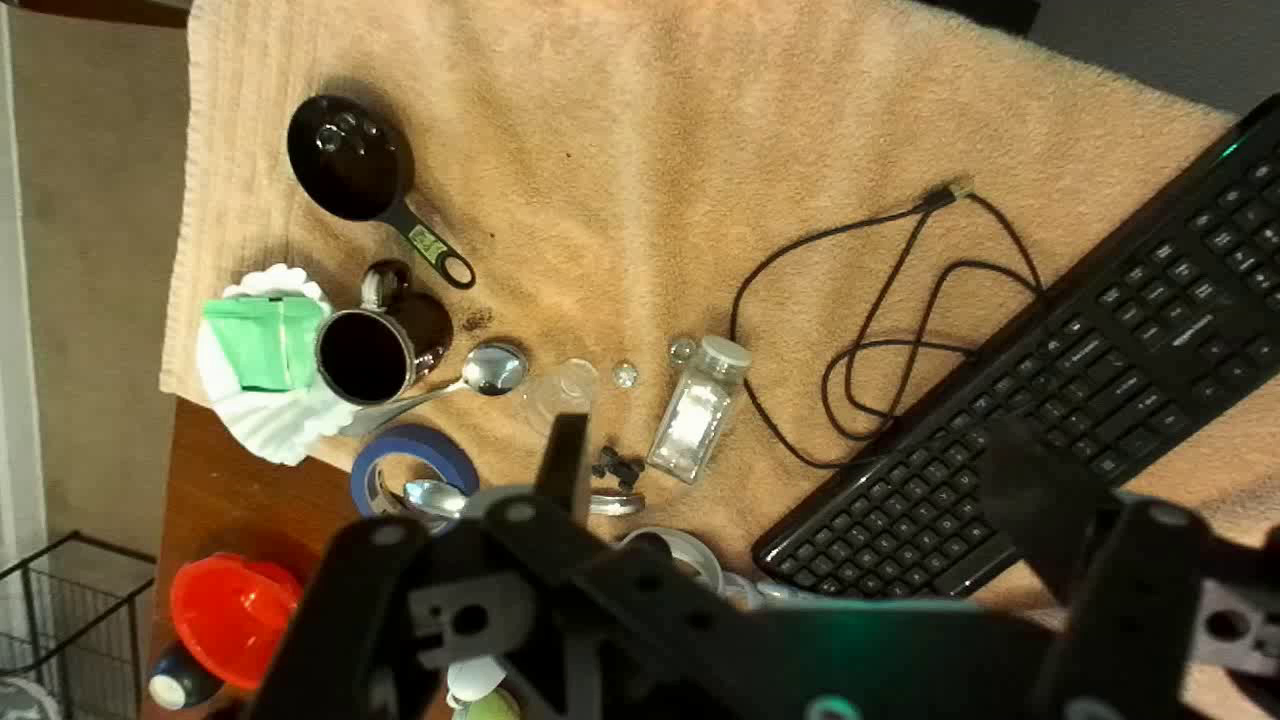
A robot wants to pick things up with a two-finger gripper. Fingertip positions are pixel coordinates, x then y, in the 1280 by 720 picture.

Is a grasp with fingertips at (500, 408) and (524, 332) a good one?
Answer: Yes

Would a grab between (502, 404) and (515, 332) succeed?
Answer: Yes

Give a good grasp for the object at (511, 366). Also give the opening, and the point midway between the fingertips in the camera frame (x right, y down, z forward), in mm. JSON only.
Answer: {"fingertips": [[486, 412], [518, 320]], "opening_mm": 86, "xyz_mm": [-115, 4, 589]}

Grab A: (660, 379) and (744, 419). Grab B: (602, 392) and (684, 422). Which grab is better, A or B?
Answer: A

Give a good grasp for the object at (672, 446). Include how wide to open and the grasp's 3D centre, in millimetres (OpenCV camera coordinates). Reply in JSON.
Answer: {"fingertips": [[662, 385], [740, 419]], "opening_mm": 64, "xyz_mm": [42, 30, 558]}

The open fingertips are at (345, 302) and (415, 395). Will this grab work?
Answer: Yes

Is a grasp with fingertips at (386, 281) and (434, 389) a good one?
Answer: No

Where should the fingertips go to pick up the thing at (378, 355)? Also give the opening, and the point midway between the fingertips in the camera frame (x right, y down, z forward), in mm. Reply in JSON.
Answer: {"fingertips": [[348, 300], [439, 378]], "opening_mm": 89, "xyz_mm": [-189, -18, 552]}

